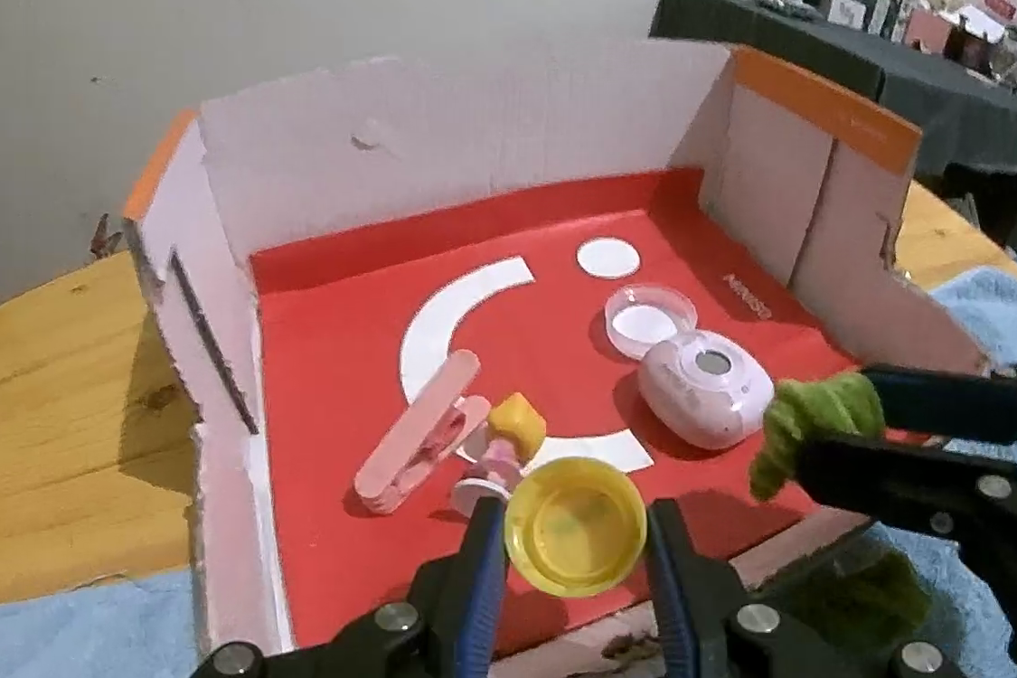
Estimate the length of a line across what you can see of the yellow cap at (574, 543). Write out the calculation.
Physical span ≈ 3.0 cm
Endpoints: (574, 457), (574, 597)
Span in the image = 597 − 457 = 140 px
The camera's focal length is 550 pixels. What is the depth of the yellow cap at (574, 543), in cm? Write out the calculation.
Distance from the camera = focal length × physical span / span in the image = 550 × 3.0 / 140 = 11.8 cm
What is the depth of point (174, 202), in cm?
13.7
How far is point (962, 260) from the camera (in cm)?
35.4
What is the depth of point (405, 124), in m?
0.23
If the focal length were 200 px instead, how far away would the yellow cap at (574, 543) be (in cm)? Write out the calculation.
Distance from the camera = focal length × physical span / span in the image = 200 × 3.0 / 140 = 4.3 cm
